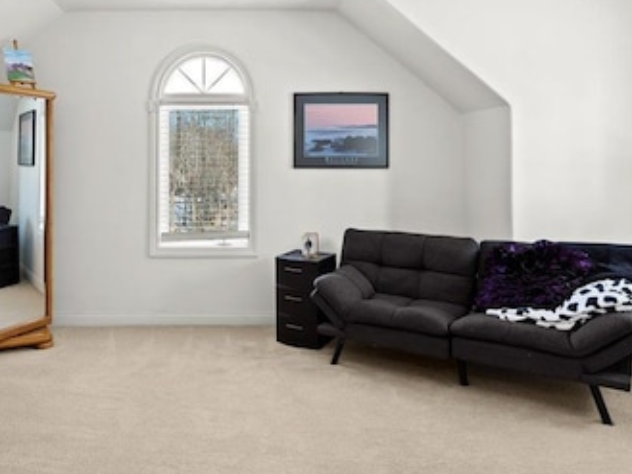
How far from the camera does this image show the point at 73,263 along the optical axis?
4.40 m

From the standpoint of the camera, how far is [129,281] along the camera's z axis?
4.50 meters

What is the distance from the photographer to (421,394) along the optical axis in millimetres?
3491

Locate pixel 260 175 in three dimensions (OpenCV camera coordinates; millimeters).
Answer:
(-462, -497, 4619)

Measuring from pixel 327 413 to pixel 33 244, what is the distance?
2281mm

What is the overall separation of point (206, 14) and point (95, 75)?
1025mm

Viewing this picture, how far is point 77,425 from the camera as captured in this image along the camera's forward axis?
2.80m

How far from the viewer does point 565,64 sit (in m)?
4.17

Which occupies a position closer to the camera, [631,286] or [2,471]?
[2,471]

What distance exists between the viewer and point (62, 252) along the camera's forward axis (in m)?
4.38

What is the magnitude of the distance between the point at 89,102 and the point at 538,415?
3.61 metres

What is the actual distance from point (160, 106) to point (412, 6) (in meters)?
2.01

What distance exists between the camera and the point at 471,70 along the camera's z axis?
13.4 ft

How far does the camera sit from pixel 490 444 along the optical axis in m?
2.95

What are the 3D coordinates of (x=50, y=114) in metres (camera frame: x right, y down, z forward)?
(-1.93, -0.88, 3.88)

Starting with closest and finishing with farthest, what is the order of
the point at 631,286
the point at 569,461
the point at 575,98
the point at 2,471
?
the point at 2,471, the point at 569,461, the point at 631,286, the point at 575,98

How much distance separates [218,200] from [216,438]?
7.43 ft

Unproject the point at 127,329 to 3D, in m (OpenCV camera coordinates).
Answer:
(-1.48, 0.72, 4.45)

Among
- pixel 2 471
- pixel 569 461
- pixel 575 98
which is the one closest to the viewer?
pixel 2 471

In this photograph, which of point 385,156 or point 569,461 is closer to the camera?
point 569,461

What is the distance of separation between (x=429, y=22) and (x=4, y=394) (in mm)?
3540

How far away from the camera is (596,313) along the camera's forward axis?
338 cm

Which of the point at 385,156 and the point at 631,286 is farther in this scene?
the point at 385,156
